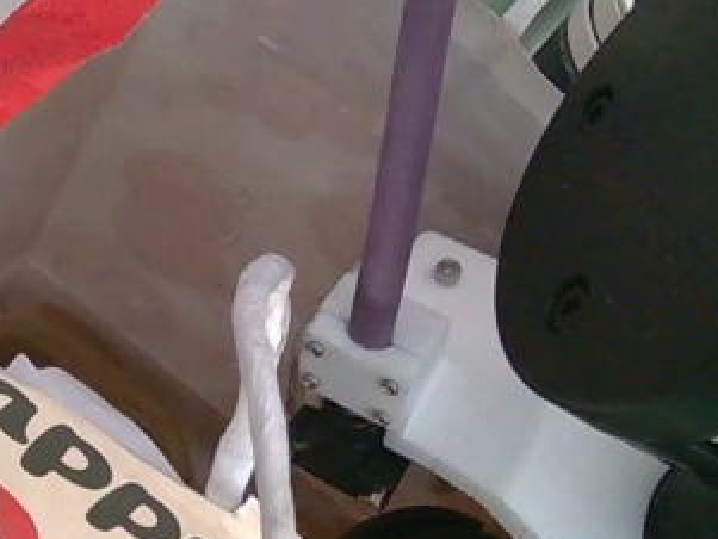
Depth-wise, of the point at (404, 375) and the point at (163, 330), the nearer is the point at (404, 375).
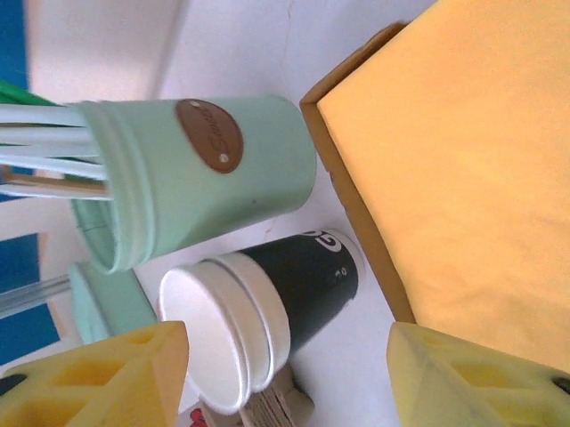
Depth-wise, of the point at (281, 20) and the point at (175, 223), the nearer is the point at (175, 223).
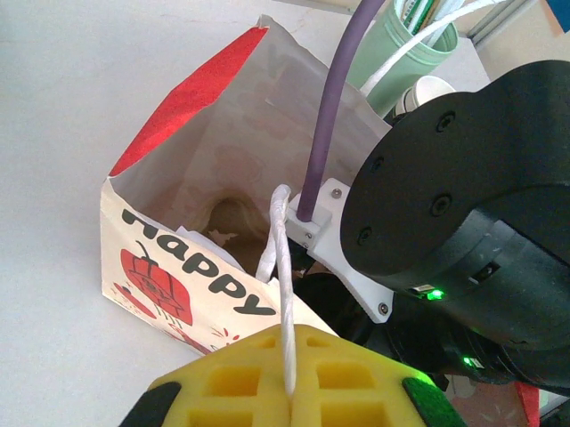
Depth-wise, of the point at (14, 294) and the point at (384, 327), the nearer is the point at (384, 327).
